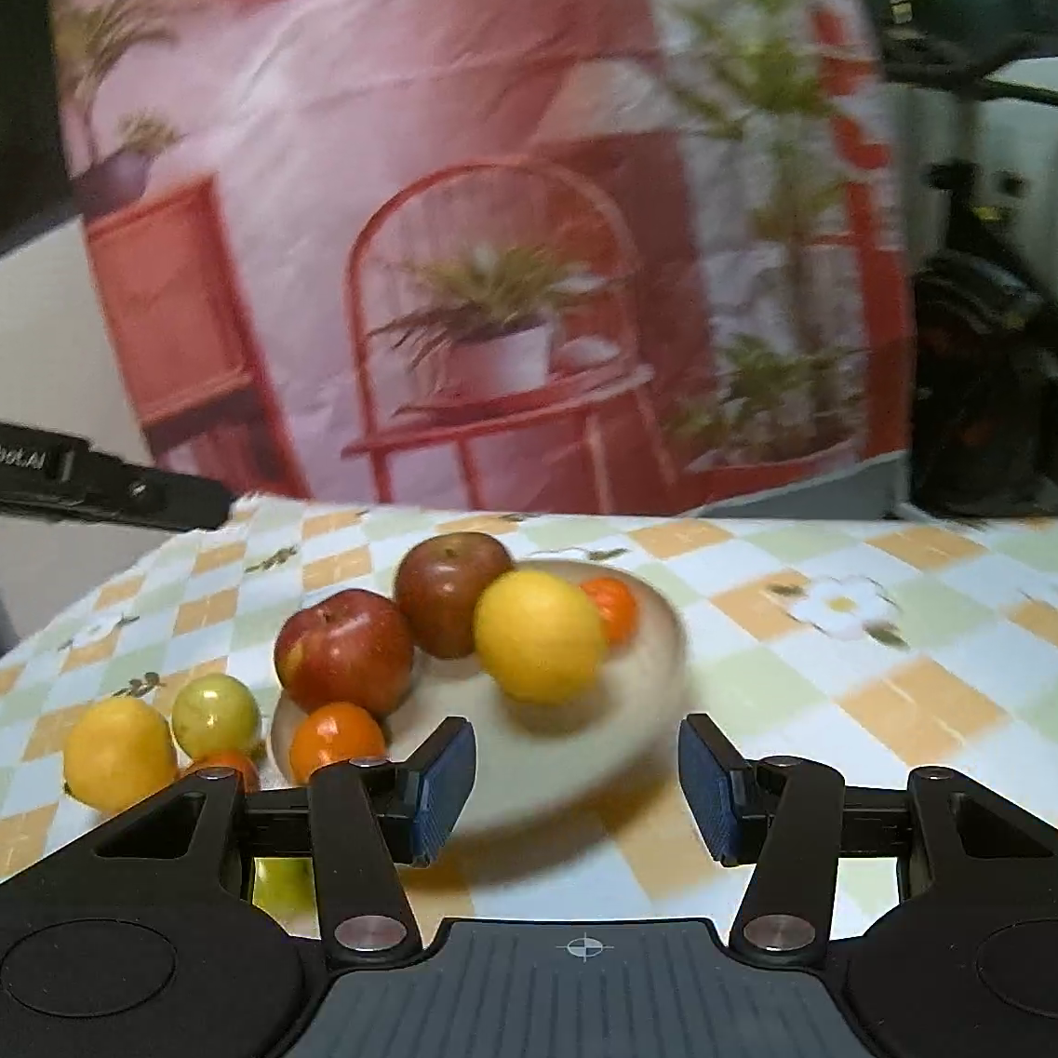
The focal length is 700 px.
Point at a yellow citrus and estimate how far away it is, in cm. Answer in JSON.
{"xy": [540, 634], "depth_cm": 28.0}
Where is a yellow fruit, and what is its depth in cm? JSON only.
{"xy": [118, 750], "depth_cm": 26.2}
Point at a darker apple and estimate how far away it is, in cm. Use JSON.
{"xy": [451, 592], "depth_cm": 32.6}
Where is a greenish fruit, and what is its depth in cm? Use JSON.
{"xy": [216, 715], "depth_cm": 28.7}
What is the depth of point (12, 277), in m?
0.871
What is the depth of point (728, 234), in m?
0.940
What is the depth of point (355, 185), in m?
0.772
